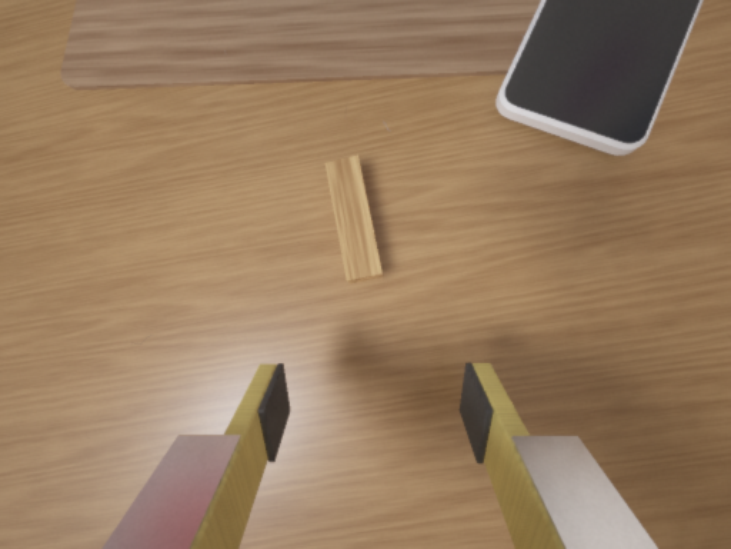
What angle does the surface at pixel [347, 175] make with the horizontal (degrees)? 0°
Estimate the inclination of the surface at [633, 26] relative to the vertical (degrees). 90°
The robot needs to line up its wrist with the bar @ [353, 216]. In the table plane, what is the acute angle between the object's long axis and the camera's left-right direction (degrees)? 79°
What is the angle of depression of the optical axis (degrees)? 79°
